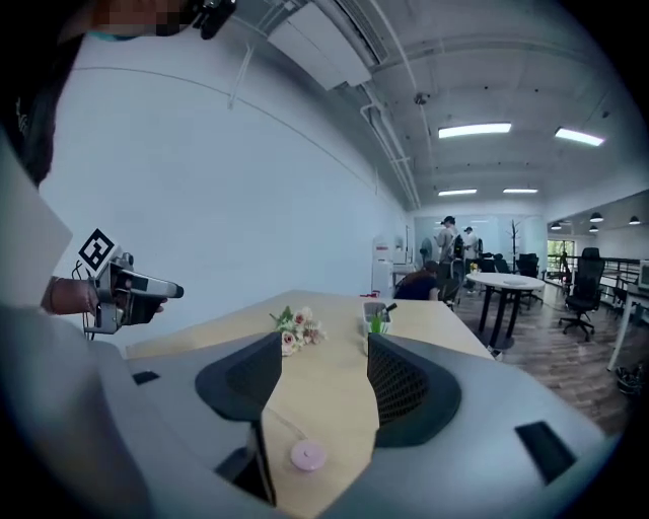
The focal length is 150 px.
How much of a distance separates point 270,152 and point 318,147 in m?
0.71

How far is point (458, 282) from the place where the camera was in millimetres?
1587

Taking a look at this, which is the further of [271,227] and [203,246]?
[271,227]

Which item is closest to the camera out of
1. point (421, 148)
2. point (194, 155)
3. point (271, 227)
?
point (194, 155)

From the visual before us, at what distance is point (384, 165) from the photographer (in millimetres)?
3345

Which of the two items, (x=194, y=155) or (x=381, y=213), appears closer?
(x=194, y=155)

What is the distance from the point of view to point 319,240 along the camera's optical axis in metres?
1.48

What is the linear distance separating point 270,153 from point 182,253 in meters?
0.93

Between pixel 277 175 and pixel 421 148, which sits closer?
pixel 277 175

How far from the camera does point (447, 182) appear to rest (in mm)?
3800

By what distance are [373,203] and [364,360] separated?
2.84 m

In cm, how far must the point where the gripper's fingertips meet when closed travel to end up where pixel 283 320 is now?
44.3

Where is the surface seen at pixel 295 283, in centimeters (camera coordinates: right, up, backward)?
(-22.3, -20.3, -123.2)

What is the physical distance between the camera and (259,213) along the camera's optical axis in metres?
0.97

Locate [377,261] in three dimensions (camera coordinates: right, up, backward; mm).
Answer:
(973, -43, -2616)

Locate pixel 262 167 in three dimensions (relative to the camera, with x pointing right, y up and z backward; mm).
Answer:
(-434, 652, -960)

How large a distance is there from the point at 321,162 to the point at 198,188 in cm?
126.4

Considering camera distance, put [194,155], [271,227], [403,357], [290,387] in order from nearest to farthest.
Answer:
1. [403,357]
2. [290,387]
3. [194,155]
4. [271,227]

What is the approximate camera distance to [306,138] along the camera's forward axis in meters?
1.30

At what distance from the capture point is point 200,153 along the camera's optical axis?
627 millimetres

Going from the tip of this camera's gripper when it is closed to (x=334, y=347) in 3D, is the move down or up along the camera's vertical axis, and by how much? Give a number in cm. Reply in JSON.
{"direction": "down", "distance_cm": 21.9}

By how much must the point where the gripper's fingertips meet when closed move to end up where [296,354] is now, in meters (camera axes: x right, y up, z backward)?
(-0.068, -0.221, -0.285)

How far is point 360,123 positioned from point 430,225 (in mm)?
3686

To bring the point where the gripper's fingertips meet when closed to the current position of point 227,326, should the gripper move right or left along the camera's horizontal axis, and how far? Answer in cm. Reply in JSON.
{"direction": "left", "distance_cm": 37.3}

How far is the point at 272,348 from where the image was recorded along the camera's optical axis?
0.08m

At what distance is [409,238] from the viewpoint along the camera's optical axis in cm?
458.4

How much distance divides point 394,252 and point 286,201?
2571 millimetres
